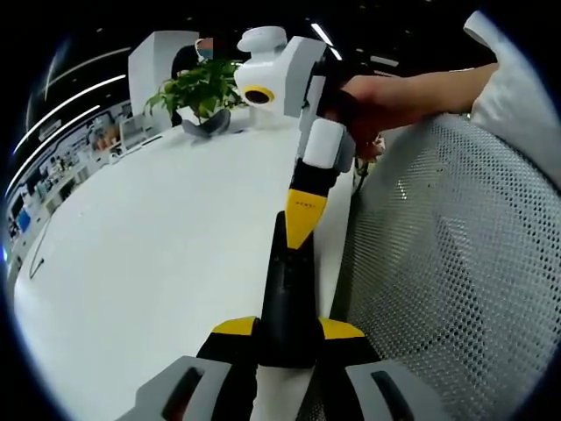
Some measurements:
Q: Figure out whether the potted plant at column 200, row 88 or the black remote control at column 285, row 294 is nearer the camera.
A: black remote control
Q: From where this photo was taken, how far away is the white table at column 149, row 254, in centimeters? Number only.
A: 16.9
Q: Depth ordering question: the point at column 335, row 193 in front of the point at column 235, row 258 relative to the camera? (yes/no)
A: No.
Q: Estimate how far from the lens the point at column 170, row 308 is. In centimeters, please. Number only.
A: 12.6
